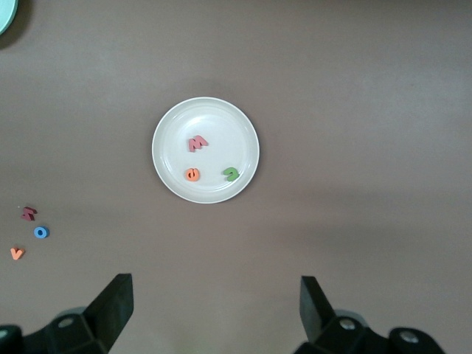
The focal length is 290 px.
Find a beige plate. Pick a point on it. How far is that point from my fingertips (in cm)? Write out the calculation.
Where the fingertips would meet: pixel (219, 282), depth: about 16.4 cm
Beige plate: pixel (166, 158), depth: about 54.7 cm
Ahead = object depth - fingertip depth = 54.7 - 16.4 = 38.3 cm
Right of the fingertips: about -12.6 cm
Down from the fingertips: about -9.7 cm
Distance = sqrt(ahead^2 + right^2 + down^2) = sqrt(38.3^2 + (-12.6)^2 + (-9.7)^2) = 41.5 cm
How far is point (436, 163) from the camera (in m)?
0.561
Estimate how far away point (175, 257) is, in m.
0.597
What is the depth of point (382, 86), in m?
0.533
